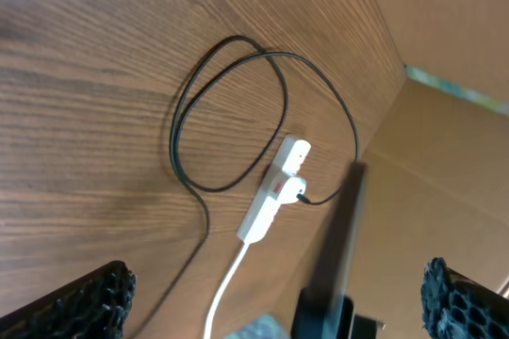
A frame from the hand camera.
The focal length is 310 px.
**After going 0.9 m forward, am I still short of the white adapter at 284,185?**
no

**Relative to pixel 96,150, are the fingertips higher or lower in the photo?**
lower

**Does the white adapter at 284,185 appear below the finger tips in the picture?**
no

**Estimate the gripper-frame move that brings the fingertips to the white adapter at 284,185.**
right: 0.003 m; down: 0.162 m; forward: 0.354 m

